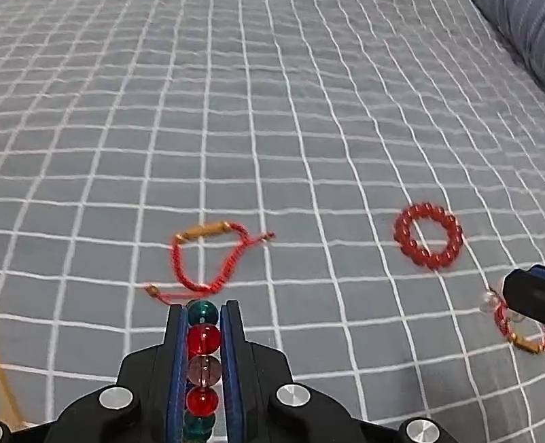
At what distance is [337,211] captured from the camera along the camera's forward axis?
14.24 inches

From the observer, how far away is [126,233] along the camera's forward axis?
1.003ft

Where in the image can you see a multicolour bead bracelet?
(202, 371)

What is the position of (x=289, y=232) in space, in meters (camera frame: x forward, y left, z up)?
(0.335, -0.013, -0.009)

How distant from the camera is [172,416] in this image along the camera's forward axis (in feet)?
0.242

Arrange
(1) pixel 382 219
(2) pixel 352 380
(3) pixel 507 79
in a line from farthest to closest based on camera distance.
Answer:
(3) pixel 507 79, (1) pixel 382 219, (2) pixel 352 380

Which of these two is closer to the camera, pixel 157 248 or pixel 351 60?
pixel 157 248

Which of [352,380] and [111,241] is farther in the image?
[111,241]

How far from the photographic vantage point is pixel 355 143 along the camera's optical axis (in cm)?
44.0

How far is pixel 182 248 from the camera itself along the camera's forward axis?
30.7 centimetres

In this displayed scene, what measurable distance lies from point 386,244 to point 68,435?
0.315 meters

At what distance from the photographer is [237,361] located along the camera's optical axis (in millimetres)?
90

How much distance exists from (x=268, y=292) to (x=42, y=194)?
0.673 feet

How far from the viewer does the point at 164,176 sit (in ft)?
1.164

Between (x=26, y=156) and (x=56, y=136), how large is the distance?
0.128 feet

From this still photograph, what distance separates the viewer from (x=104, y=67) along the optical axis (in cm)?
47.2

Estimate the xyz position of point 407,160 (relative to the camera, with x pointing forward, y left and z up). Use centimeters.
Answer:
(43.8, -14.9, 6.6)

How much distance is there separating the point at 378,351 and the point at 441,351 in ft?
0.179
